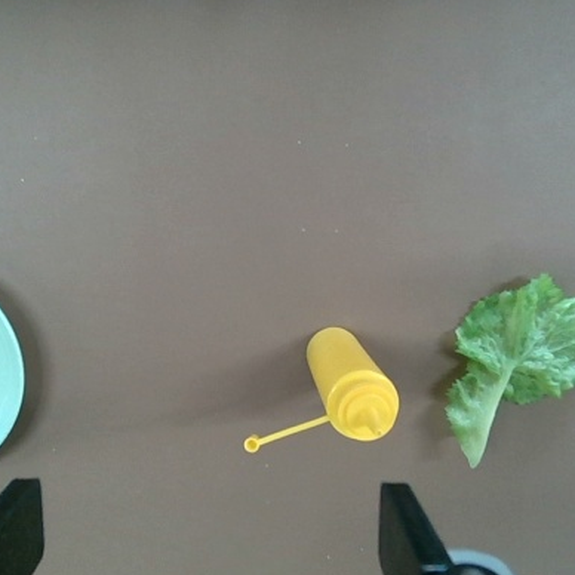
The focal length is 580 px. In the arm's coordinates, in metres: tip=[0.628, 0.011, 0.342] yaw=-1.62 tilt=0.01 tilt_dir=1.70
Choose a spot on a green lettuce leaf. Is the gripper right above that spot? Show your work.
Green lettuce leaf: at (517, 351)
Spot straight below the gripper: (242, 308)
Offset right in the image ≈ 0.239 m
Offset up in the image ≈ -0.038 m
Image right, in the arm's axes = (cos(yaw), sin(yaw)) = (cos(-1.62), sin(-1.62)) = (-0.049, -0.999)
Image up, in the arm's axes = (-sin(yaw), cos(yaw)) = (0.999, -0.049)
Move = offset right * image right + offset up * image up = 0.239 * (-0.049, -0.999) + (-0.038) * (0.999, -0.049) = (-0.050, -0.237) m
Target = tip + move = (0.628, 0.011) + (-0.050, -0.237) = (0.578, -0.226) m
Distance to move = sqrt((-0.050)^2 + (-0.237)^2) = 0.242 m
Lined up (within 0.02 m)? 0.242 >= 0.02, so no
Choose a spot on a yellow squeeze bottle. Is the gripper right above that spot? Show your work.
Yellow squeeze bottle: at (353, 384)
Spot straight below the gripper: (242, 308)
Offset right in the image ≈ 0.076 m
Offset up in the image ≈ -0.030 m
Image right, in the arm's axes = (cos(yaw), sin(yaw)) = (cos(-1.62), sin(-1.62)) = (-0.049, -0.999)
Image up, in the arm's axes = (-sin(yaw), cos(yaw)) = (0.999, -0.049)
Move = offset right * image right + offset up * image up = 0.076 * (-0.049, -0.999) + (-0.030) * (0.999, -0.049) = (-0.034, -0.074) m
Target = tip + move = (0.628, 0.011) + (-0.034, -0.074) = (0.594, -0.063) m
Distance to move = sqrt((-0.034)^2 + (-0.074)^2) = 0.081 m
Lined up (within 0.02 m)? 0.081 >= 0.02, so no
